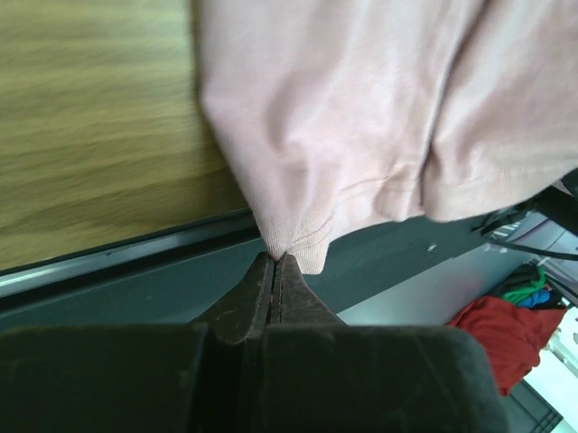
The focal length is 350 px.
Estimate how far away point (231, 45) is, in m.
0.11
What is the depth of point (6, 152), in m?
0.10
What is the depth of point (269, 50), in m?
0.12
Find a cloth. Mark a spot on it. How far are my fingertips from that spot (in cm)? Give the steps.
Where the fingertips would meet: at (277, 260), depth: about 14.9 cm
Cloth: at (512, 334), depth: about 58.5 cm
Forward = object depth - fingertip depth = 58.5 - 14.9 = 43.6 cm
Right of the fingertips: about 37.5 cm
Down from the fingertips: about 17.2 cm
Total distance = sqrt(forward^2 + right^2 + down^2) = sqrt(43.6^2 + 37.5^2 + 17.2^2) = 60.0 cm
